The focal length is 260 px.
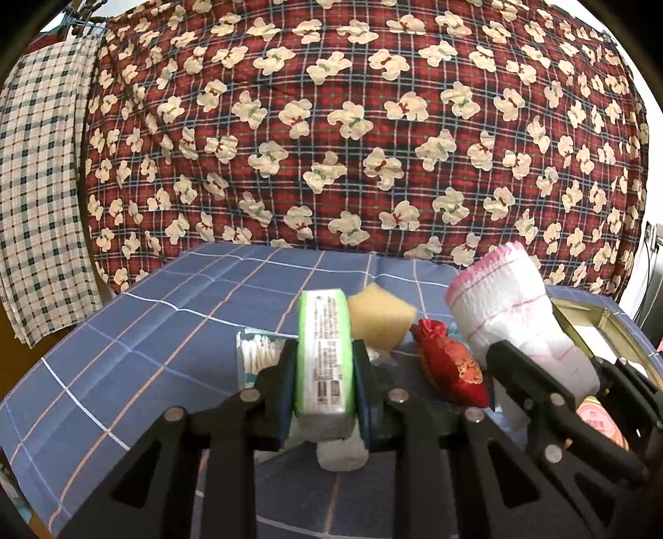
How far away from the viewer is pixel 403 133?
361 mm

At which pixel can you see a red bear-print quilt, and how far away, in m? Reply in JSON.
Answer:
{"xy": [352, 125], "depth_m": 0.365}

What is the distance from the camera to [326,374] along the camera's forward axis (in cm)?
9.6

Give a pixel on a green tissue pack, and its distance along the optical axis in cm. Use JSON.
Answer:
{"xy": [325, 353], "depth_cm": 10.4}

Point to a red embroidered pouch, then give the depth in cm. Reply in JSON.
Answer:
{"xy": [450, 367], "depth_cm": 17.2}

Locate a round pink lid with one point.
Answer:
(601, 423)

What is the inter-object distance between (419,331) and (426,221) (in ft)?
0.837

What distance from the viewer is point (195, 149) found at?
421 millimetres

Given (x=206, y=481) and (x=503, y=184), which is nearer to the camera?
(x=206, y=481)

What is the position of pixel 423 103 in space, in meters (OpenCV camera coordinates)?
(0.170, -0.307, 0.329)

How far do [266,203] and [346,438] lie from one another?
0.453m

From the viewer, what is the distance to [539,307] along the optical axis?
0.302ft

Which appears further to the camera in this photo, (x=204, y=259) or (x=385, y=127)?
(x=204, y=259)

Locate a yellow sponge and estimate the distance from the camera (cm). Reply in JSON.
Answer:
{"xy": [381, 319], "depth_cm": 23.1}

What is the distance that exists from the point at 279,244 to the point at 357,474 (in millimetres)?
466

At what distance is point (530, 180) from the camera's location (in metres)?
0.354

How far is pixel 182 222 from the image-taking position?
54.9 cm

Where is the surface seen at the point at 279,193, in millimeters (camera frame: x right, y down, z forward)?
(-84, -170, 450)

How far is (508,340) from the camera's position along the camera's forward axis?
0.095 metres

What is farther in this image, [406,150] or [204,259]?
[204,259]

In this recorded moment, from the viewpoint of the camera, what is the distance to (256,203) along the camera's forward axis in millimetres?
475

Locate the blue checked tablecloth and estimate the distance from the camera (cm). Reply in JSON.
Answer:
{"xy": [166, 332], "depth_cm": 24.7}

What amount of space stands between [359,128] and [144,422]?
47.9 centimetres
